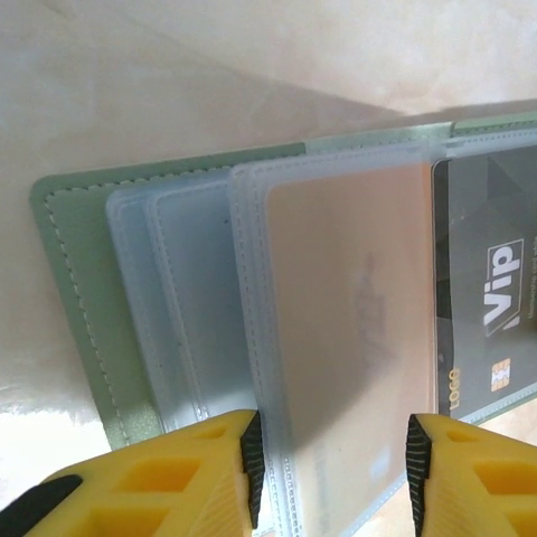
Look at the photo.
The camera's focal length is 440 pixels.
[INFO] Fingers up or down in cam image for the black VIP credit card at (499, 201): up
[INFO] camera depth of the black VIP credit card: 5 inches
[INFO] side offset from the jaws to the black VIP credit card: 2 inches to the right
